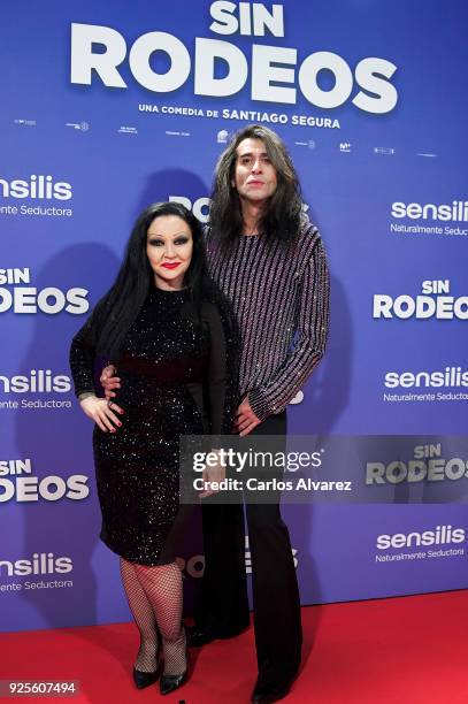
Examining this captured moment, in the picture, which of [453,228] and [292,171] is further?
[453,228]

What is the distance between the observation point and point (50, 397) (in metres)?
2.42

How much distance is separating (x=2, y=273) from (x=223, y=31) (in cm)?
124

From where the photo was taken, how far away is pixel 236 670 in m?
2.23

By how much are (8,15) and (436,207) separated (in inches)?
72.1

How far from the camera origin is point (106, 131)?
2359 mm

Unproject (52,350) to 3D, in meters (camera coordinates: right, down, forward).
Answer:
(-0.69, -0.01, 2.40)

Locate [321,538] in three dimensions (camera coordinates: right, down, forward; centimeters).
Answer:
(38, 81, 271)

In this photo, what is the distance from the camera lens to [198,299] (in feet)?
6.43

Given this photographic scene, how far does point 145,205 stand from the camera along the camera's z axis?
242 centimetres

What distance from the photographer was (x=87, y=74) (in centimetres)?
231

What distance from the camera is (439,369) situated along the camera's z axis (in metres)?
2.77

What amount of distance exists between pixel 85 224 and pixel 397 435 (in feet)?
5.18

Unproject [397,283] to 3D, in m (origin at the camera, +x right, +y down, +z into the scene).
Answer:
(0.70, -0.29, 2.68)

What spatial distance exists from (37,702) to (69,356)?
3.70ft

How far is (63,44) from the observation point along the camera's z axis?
2289mm

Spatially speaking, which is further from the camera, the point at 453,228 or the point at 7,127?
the point at 453,228

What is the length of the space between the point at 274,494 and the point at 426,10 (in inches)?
81.6

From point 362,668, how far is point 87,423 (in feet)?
4.45

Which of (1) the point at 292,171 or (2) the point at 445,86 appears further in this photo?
(2) the point at 445,86

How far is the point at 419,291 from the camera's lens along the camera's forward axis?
2709 mm
